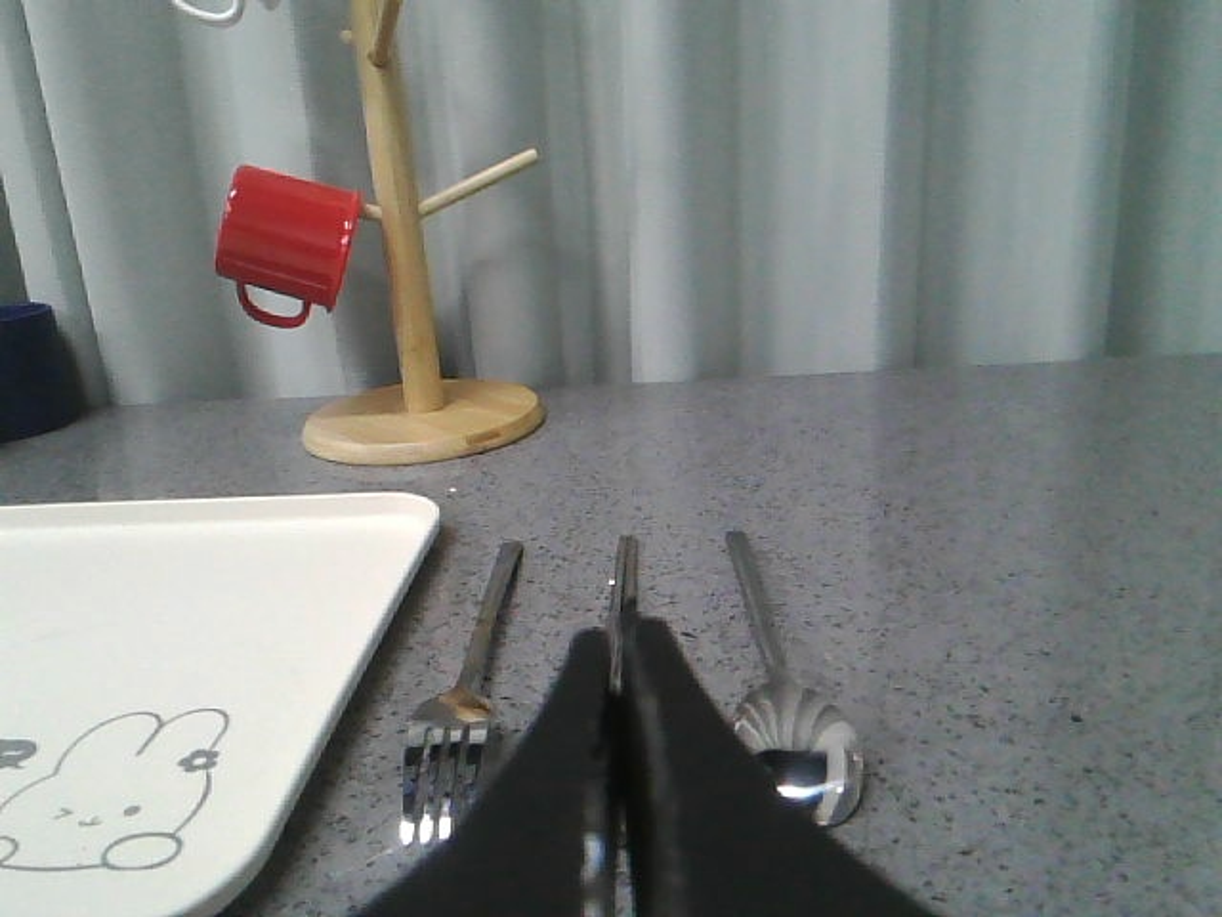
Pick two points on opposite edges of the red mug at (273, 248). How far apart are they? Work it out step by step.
Actual size ~ 6.7 cm
Edge pixels: (219, 235), (345, 266)
Size in pixels = sqrt((345 - 219)**2 + (266 - 235)**2) = 130 px
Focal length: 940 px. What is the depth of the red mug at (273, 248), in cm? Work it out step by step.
Depth = focal length * actual size / size in pixels = 940 * 6.7 / 130 = 48.4 cm
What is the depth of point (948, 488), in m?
0.461
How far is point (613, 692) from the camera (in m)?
0.095
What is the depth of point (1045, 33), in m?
0.604
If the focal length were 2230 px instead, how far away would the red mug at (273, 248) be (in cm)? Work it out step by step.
Depth = focal length * actual size / size in pixels = 2230 * 6.7 / 130 = 114.9 cm
